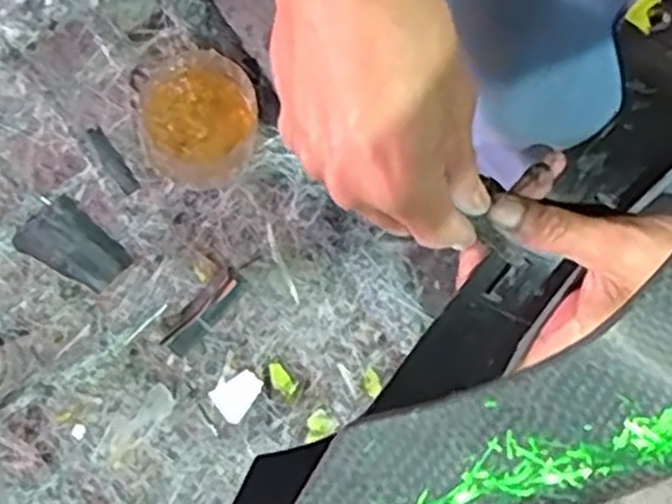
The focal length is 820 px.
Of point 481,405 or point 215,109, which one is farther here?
point 215,109

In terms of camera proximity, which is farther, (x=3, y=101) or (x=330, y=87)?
(x=3, y=101)

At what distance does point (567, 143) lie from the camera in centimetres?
37.5

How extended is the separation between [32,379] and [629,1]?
1.433 ft

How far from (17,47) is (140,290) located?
19.3cm

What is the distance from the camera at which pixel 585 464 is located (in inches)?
6.81

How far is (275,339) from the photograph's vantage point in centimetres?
57.0

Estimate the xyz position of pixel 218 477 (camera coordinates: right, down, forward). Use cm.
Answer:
(-8.1, 15.3, 56.2)

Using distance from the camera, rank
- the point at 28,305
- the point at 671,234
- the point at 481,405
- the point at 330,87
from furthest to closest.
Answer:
the point at 28,305 → the point at 671,234 → the point at 330,87 → the point at 481,405

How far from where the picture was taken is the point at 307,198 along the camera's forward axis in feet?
1.885

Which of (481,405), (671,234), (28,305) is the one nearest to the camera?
(481,405)

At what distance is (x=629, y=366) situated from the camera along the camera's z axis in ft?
0.544

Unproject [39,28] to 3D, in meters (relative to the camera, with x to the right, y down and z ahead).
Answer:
(-0.211, -0.158, 0.558)

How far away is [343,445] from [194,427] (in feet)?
1.343

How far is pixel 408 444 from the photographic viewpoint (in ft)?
0.561

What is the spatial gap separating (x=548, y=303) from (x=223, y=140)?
262 millimetres

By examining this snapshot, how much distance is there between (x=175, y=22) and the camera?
580 millimetres

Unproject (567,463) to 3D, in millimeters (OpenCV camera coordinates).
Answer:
(46, 43, 173)

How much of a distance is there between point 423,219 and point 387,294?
10.56 inches

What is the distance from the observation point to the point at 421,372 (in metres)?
0.358

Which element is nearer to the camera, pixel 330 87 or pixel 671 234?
pixel 330 87

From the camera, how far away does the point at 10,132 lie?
556 mm

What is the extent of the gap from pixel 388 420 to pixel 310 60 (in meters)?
0.171
